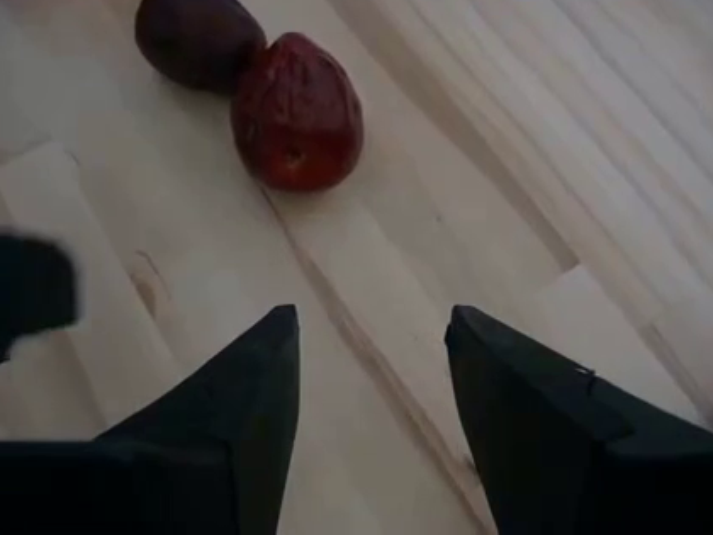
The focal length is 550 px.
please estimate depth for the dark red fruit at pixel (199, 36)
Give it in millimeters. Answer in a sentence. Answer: In camera coordinates, the dark red fruit at pixel (199, 36) has a depth of 310 millimeters.
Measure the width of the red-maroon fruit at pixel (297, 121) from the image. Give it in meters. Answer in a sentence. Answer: From the image, the width of the red-maroon fruit at pixel (297, 121) is estimated at 0.075 meters.
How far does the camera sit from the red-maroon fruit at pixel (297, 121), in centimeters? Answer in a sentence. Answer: The camera is separated from the red-maroon fruit at pixel (297, 121) by 27.7 centimeters.
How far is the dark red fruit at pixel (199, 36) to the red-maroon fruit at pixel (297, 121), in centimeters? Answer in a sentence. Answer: The Euclidean distance from the dark red fruit at pixel (199, 36) to the red-maroon fruit at pixel (297, 121) measures 8.6 centimeters.
